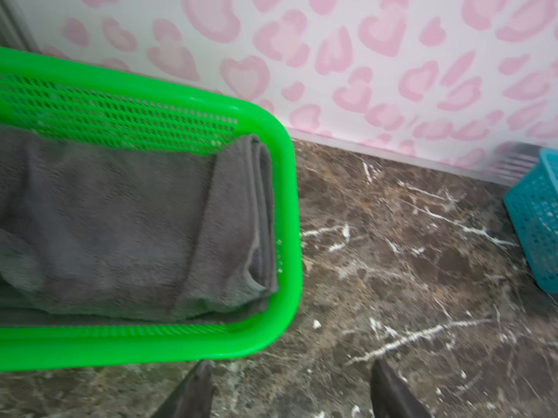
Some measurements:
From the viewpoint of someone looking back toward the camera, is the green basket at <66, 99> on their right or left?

right

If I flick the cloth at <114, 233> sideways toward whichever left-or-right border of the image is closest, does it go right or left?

left

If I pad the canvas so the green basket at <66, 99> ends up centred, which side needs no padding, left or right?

right

